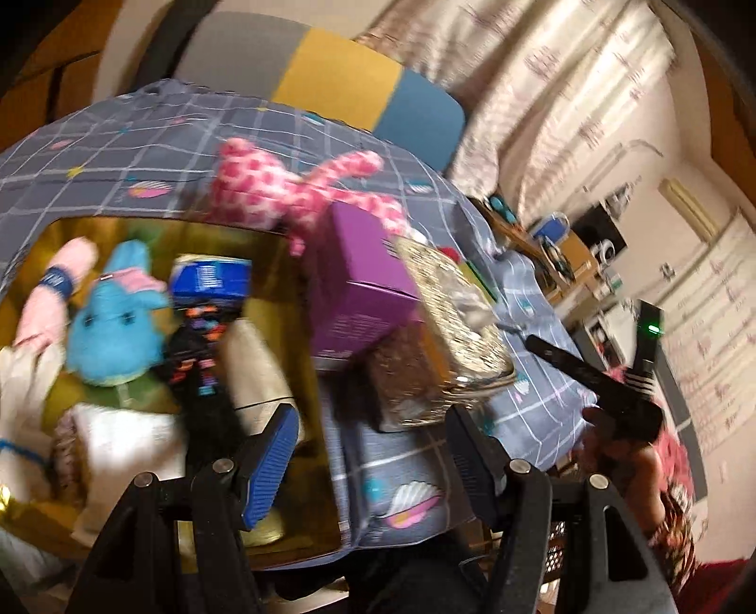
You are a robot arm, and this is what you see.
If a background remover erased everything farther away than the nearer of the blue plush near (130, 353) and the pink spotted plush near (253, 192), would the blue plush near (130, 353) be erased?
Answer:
no
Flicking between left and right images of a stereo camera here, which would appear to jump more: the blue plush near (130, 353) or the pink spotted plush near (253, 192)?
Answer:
the blue plush
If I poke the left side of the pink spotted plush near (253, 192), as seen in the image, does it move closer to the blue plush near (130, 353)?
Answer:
no
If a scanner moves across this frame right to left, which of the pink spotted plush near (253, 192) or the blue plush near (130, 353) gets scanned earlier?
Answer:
the pink spotted plush
